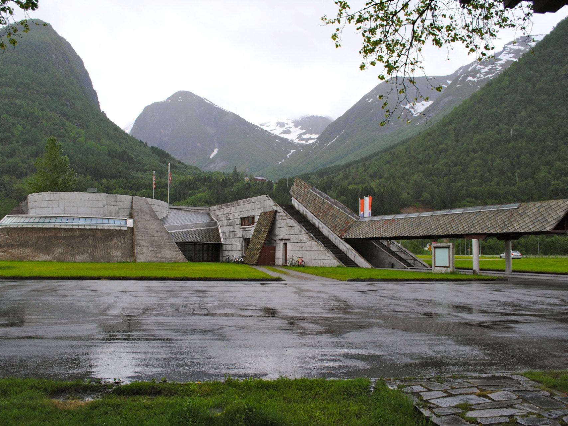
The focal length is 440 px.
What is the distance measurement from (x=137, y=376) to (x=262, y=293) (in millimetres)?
10705

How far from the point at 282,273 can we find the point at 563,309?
59.0 ft

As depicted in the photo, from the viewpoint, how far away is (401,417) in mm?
4017

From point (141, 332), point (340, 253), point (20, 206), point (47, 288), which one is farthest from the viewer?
point (20, 206)

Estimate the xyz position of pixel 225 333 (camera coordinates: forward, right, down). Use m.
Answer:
(8.24, -1.09, 2.26)

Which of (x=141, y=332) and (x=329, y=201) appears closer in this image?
(x=141, y=332)

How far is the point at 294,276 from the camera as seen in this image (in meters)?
25.1

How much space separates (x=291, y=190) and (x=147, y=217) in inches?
596

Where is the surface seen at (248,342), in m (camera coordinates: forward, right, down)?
(7.48, -0.60, 2.20)

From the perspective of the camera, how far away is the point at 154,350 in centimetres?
678

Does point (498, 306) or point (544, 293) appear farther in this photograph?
point (544, 293)

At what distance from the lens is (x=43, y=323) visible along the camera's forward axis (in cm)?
890

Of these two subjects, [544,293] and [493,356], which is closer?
[493,356]

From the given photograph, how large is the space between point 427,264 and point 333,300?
25618 millimetres

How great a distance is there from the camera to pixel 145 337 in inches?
304

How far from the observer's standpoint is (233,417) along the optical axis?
3846 mm

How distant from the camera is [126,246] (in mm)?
40436

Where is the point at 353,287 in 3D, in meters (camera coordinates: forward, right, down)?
(19.22, 3.00, 3.22)

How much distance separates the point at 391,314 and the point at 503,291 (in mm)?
9160

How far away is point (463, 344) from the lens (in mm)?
7635

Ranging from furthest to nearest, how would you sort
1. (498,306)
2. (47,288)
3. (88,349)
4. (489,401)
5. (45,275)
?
(45,275) → (47,288) → (498,306) → (88,349) → (489,401)

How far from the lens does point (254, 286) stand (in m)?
18.7

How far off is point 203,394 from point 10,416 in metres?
1.77
